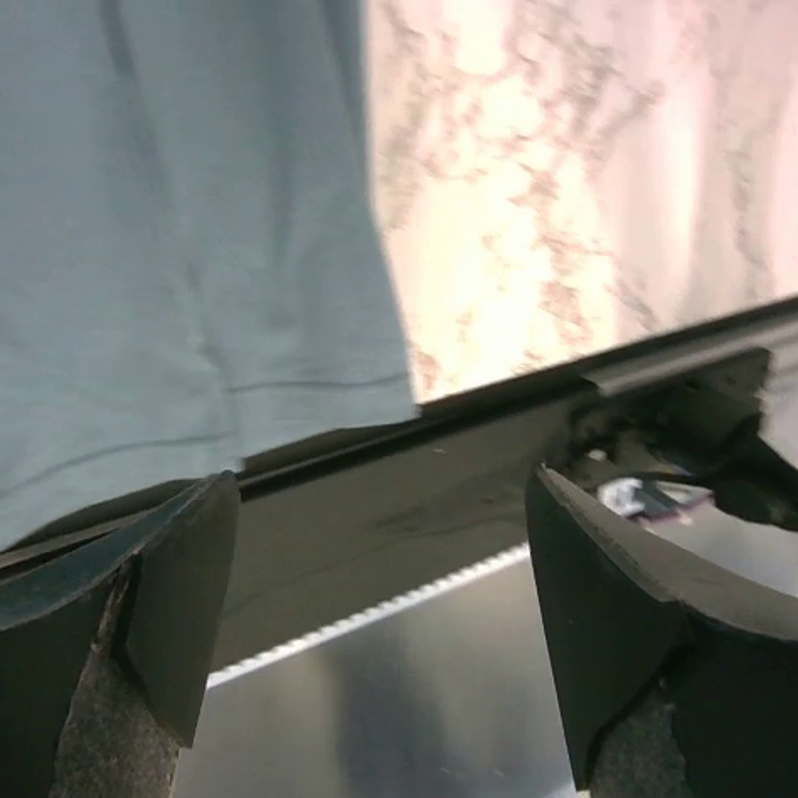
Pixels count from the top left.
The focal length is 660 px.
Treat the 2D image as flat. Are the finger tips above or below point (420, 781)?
Above
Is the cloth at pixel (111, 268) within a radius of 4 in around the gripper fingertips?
No
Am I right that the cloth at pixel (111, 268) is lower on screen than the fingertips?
No
